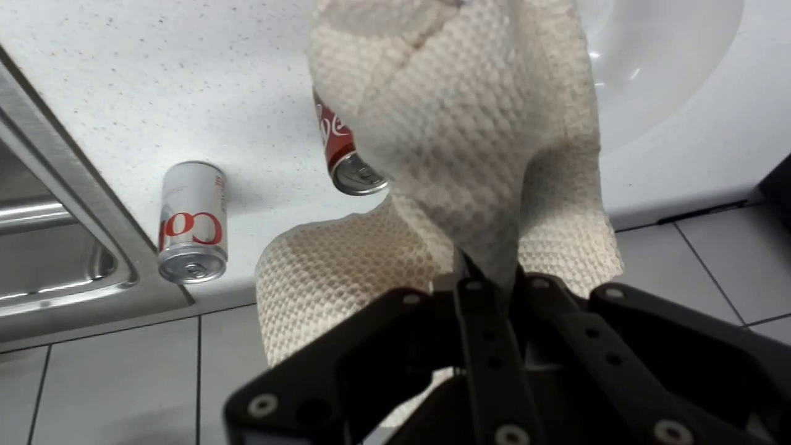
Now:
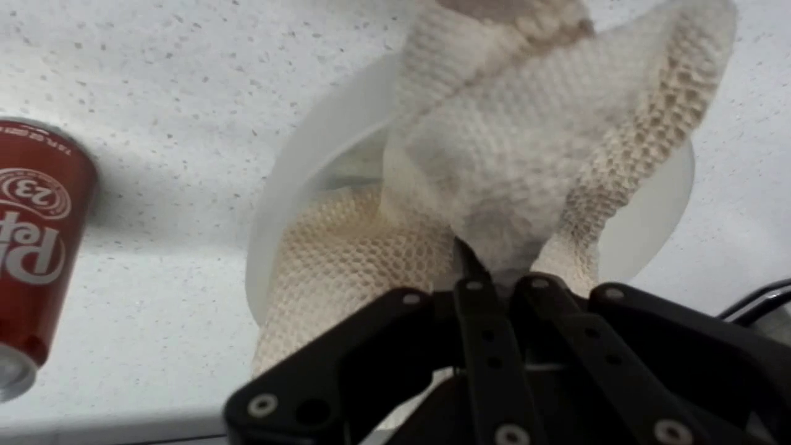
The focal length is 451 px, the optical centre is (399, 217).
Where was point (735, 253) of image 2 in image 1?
out of view
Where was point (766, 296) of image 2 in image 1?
out of view
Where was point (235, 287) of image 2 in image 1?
hidden
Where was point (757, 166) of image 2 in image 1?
out of view
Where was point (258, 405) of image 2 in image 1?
on the gripper
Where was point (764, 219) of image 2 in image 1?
out of view
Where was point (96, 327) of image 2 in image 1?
hidden
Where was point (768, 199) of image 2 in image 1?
out of view
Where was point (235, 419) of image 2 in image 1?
on the gripper
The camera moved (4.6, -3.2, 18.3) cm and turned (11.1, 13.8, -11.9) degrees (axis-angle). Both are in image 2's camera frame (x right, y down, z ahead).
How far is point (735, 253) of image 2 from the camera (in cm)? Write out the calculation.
In image 1: out of view, so can't triangulate
Depth by eye ~ 45.8 cm
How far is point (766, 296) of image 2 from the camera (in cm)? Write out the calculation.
In image 1: out of view, so can't triangulate
Depth by eye ~ 53.7 cm
